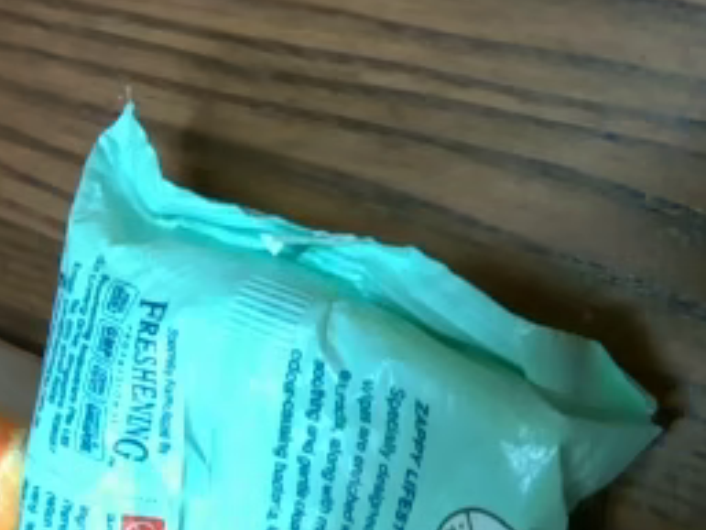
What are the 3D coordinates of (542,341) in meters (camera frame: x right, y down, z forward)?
(0.019, 0.008, 0.086)

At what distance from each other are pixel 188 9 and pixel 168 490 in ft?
0.23

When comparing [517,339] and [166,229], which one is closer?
[517,339]

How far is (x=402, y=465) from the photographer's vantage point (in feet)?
0.28

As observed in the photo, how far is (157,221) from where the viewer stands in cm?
10.7

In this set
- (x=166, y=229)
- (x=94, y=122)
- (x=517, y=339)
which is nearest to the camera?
(x=517, y=339)

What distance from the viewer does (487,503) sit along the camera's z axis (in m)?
0.08

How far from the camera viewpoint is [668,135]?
4.02 inches

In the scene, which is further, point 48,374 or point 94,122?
point 94,122

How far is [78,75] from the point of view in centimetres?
14.3

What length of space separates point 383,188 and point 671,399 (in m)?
0.05

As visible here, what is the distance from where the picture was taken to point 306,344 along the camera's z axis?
0.297ft

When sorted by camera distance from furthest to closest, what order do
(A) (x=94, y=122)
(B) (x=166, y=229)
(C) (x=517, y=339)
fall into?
(A) (x=94, y=122)
(B) (x=166, y=229)
(C) (x=517, y=339)

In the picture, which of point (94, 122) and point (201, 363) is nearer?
point (201, 363)

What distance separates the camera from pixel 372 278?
93mm

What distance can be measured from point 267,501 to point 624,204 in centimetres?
5.3

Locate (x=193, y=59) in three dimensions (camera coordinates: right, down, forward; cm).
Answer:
(-2.2, -2.9, 13.3)

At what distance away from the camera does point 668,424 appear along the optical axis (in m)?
0.10

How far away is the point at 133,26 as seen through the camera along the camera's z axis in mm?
138

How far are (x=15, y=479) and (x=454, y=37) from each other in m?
0.08

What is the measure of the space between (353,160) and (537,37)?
0.094 ft

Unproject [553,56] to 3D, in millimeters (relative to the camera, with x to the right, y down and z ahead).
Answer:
(24, -25, 108)
